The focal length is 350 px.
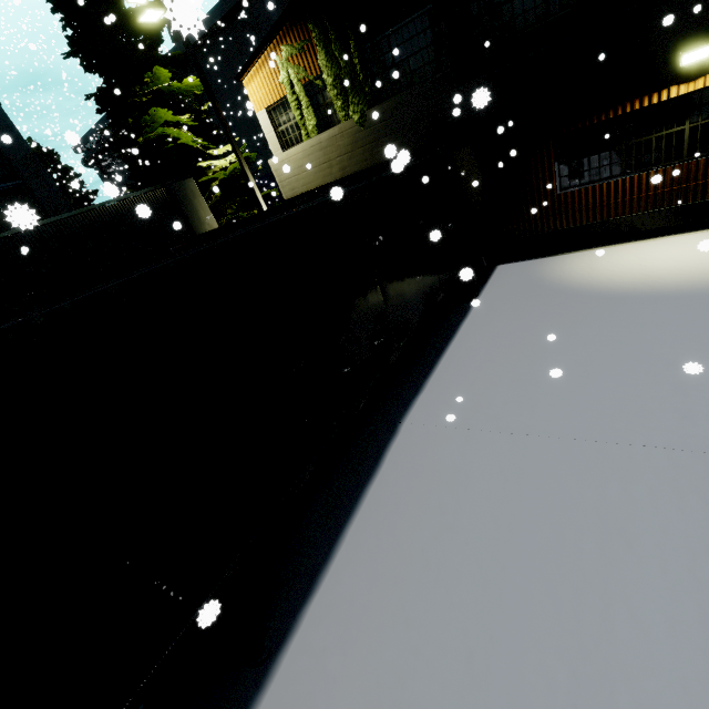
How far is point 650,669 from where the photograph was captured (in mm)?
2732

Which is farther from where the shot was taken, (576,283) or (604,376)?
(576,283)

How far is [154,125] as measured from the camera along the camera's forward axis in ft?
40.8

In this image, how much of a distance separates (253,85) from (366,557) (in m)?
14.9

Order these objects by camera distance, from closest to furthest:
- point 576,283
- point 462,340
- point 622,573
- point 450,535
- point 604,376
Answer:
point 622,573 → point 450,535 → point 604,376 → point 462,340 → point 576,283

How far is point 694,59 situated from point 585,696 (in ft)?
37.9

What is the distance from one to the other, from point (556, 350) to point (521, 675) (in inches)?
199

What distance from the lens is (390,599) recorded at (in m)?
3.80

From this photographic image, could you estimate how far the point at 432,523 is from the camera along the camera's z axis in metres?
4.35

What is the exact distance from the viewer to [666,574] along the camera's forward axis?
125 inches

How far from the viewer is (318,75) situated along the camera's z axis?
1135cm

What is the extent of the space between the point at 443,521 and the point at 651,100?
35.1ft

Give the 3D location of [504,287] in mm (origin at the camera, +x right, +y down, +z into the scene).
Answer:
(4254, -1899, 10047)

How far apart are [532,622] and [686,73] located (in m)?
11.4

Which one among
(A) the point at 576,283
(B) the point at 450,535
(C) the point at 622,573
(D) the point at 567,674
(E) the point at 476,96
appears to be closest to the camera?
(E) the point at 476,96

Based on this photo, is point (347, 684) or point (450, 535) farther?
point (450, 535)

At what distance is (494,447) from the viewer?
496 centimetres

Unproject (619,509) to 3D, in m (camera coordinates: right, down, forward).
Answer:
(2.80, 1.63, 3.75)

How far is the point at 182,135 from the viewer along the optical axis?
12.2 m

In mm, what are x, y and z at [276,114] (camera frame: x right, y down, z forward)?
(-2826, -8679, 12828)

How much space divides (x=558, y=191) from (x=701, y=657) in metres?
10.8

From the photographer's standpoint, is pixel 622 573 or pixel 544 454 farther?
pixel 544 454

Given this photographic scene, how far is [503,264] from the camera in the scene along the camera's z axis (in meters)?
11.9
